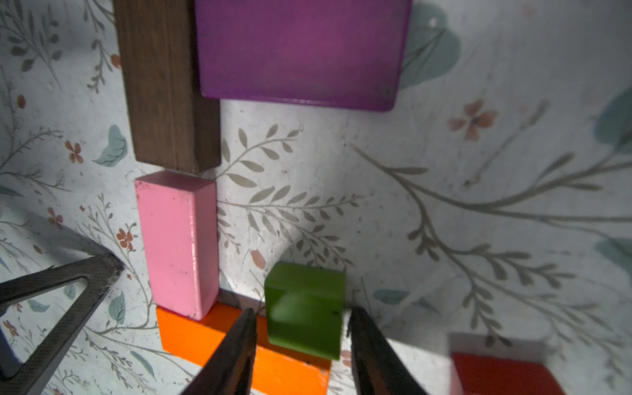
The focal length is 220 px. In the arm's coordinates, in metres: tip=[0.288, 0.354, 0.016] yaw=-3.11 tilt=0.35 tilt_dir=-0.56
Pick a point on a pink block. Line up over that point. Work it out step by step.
Pink block: at (176, 198)
Where the gripper would land: (307, 320)
Gap right in the picture ≈ -0.049 m
Gap up in the picture ≈ 0.050 m
Picture right, in the arm's axes = (cos(yaw), sin(yaw)) = (cos(-3.11), sin(-3.11)) = (-1.000, -0.032)
Picture up, in the arm's axes = (-sin(yaw), cos(yaw)) = (0.032, -1.000)
Move = gap right × picture right + gap up × picture up = -0.049 × (-1.000, -0.032) + 0.050 × (0.032, -1.000) = (0.051, -0.048) m
Target = tip + move = (0.288, 0.354) + (0.051, -0.048) = (0.339, 0.306) m
Distance to move = √(0.051² + (-0.048)²) = 0.070 m
Lined up before moving (within 0.02 m)? 0.070 ≥ 0.02, so no
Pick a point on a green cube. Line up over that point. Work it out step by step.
Green cube: at (303, 291)
Where the gripper would land: (307, 320)
Gap right in the picture ≈ 0.002 m
Gap up in the picture ≈ 0.021 m
Picture right, in the arm's axes = (cos(yaw), sin(yaw)) = (cos(-3.11), sin(-3.11)) = (-1.000, -0.032)
Picture up, in the arm's axes = (-sin(yaw), cos(yaw)) = (0.032, -1.000)
Move = gap right × picture right + gap up × picture up = 0.002 × (-1.000, -0.032) + 0.021 × (0.032, -1.000) = (-0.001, -0.021) m
Target = tip + move = (0.288, 0.354) + (-0.001, -0.021) = (0.287, 0.333) m
Distance to move = √((-0.001)² + (-0.021)²) = 0.021 m
Lined up before moving (within 0.02 m)? 0.021 ≥ 0.02, so no
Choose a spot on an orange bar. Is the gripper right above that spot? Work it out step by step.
Orange bar: at (288, 372)
Where the gripper would land: (307, 320)
Gap right in the picture ≈ -0.006 m
Gap up in the picture ≈ -0.022 m
Picture right, in the arm's axes = (cos(yaw), sin(yaw)) = (cos(-3.11), sin(-3.11)) = (-1.000, -0.032)
Picture up, in the arm's axes = (-sin(yaw), cos(yaw)) = (0.032, -1.000)
Move = gap right × picture right + gap up × picture up = -0.006 × (-1.000, -0.032) + (-0.022) × (0.032, -1.000) = (0.005, 0.022) m
Target = tip + move = (0.288, 0.354) + (0.005, 0.022) = (0.293, 0.376) m
Distance to move = √(0.005² + 0.022²) = 0.023 m
Lined up (within 0.02 m)? 0.023 ≥ 0.02, so no
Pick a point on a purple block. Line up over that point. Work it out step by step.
Purple block: at (317, 52)
Where the gripper would land: (307, 320)
Gap right in the picture ≈ 0.006 m
Gap up in the picture ≈ 0.092 m
Picture right, in the arm's axes = (cos(yaw), sin(yaw)) = (cos(-3.11), sin(-3.11)) = (-1.000, -0.032)
Picture up, in the arm's axes = (-sin(yaw), cos(yaw)) = (0.032, -1.000)
Move = gap right × picture right + gap up × picture up = 0.006 × (-1.000, -0.032) + 0.092 × (0.032, -1.000) = (-0.003, -0.092) m
Target = tip + move = (0.288, 0.354) + (-0.003, -0.092) = (0.285, 0.262) m
Distance to move = √((-0.003)² + (-0.092)²) = 0.092 m
Lined up before moving (within 0.02 m)? 0.092 ≥ 0.02, so no
